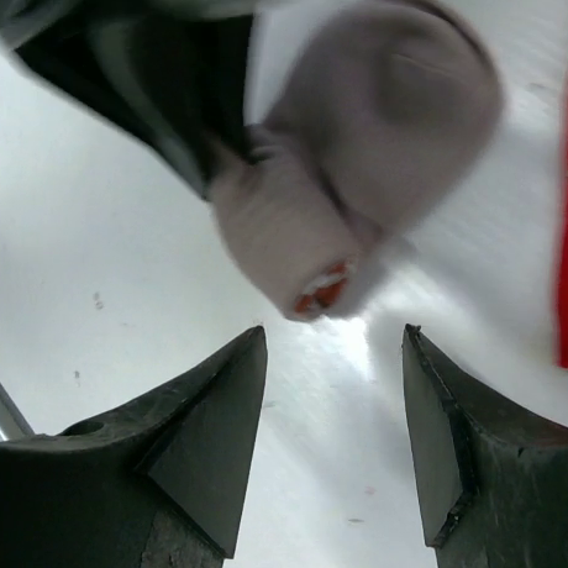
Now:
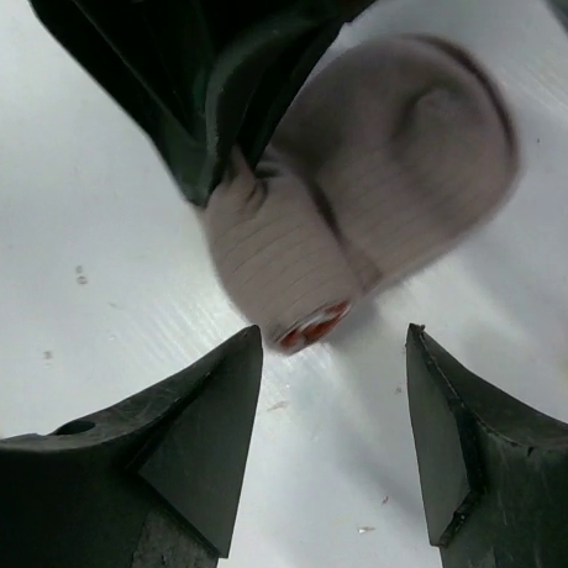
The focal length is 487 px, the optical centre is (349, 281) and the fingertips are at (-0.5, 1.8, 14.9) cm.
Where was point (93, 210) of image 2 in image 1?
[103, 244]
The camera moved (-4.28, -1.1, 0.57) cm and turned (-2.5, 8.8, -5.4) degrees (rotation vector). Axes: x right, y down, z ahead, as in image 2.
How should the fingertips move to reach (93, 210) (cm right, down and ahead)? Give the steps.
Match in image 1: (103, 244)
Lens distortion: small
With the camera's turn undone = (103, 244) rotated by (2.5, -8.8, 5.4) degrees = (5, 189)
Disparity in x = 5 - 93 = -88 px
Pixels from centre = 5 - 349 = -344 px
Depth = (focal length * move right - pixels from centre * move ahead) / disparity = (487 * (-4.28) - (-344) * 0.57) / (-88) = (-2084.36 - (-196.08)) / (-88) = -1888.28 / (-88) = 21.5 cm
Right of the camera ~ -11.5 cm
Down from the camera ~ -3.2 cm
Offset = (right, down, depth) - fingertips = (-11.5, -3.2, 21.5) - (-0.5, 1.8, 14.9) = (-11.0, -5.0, 6.6) cm
Between the fingers? no
